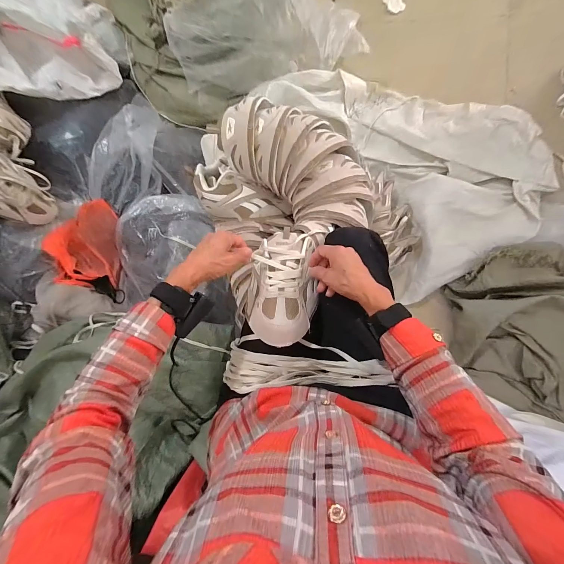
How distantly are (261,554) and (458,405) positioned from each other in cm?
23.2

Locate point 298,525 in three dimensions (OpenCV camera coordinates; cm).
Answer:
(1.1, 16.4, 17.5)

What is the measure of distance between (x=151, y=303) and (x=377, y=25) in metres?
1.29

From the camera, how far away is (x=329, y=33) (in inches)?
35.24

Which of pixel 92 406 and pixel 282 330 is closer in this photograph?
pixel 92 406

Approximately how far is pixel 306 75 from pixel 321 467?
97.3 centimetres

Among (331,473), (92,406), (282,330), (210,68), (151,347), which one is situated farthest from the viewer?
(210,68)

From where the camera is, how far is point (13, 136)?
0.73 metres

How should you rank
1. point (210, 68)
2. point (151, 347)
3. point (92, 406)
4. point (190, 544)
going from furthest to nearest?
point (210, 68) > point (151, 347) > point (92, 406) > point (190, 544)

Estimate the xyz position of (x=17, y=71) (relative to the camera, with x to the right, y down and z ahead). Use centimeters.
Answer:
(-79.2, -63.0, 82.8)

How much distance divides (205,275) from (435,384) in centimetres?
31.2

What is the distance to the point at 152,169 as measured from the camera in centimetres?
83.2

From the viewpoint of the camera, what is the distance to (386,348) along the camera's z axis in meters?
0.34

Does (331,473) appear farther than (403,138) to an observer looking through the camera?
No

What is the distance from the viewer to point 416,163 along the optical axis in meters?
0.80

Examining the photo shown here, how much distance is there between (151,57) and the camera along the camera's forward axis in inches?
34.86

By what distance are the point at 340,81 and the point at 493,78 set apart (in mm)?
496

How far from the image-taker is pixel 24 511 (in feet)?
0.62

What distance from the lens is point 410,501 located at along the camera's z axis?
0.18 m

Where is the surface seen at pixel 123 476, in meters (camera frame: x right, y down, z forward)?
(-0.152, 0.188, 0.254)

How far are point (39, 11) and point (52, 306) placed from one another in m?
0.88

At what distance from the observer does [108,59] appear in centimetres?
85.9

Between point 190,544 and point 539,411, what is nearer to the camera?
point 190,544
